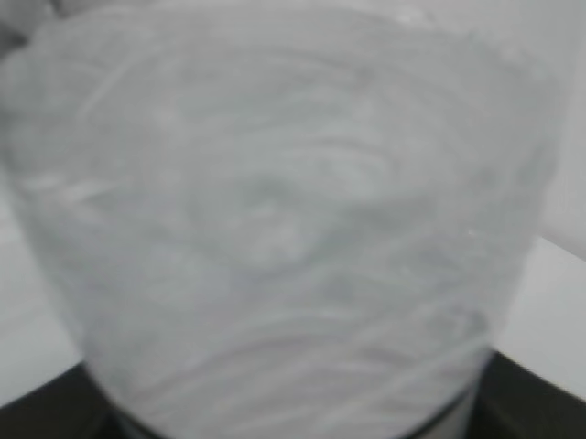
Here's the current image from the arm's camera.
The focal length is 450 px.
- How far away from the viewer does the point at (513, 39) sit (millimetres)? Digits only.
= 396
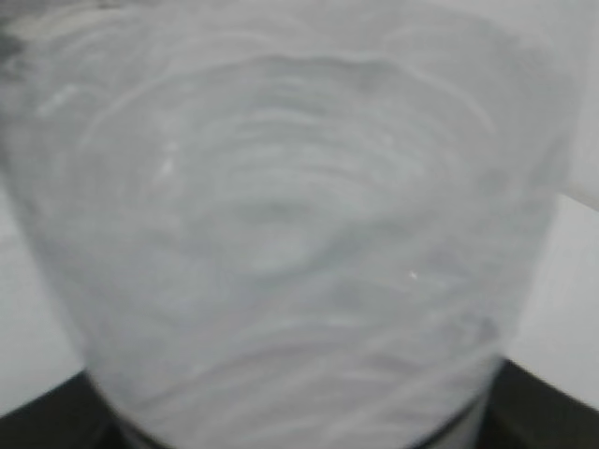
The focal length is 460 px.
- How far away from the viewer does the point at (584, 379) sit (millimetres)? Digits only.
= 283
